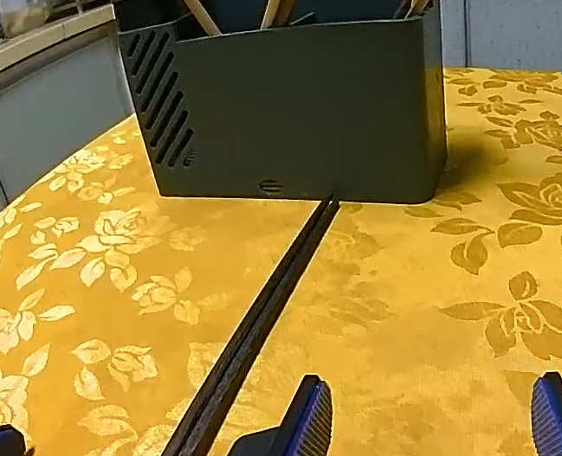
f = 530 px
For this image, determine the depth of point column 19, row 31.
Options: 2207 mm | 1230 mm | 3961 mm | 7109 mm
1230 mm
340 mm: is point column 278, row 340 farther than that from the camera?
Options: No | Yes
No
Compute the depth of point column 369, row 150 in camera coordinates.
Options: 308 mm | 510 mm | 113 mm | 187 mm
308 mm
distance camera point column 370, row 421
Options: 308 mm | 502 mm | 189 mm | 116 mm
189 mm
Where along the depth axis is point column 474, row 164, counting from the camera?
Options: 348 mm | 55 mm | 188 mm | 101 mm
348 mm
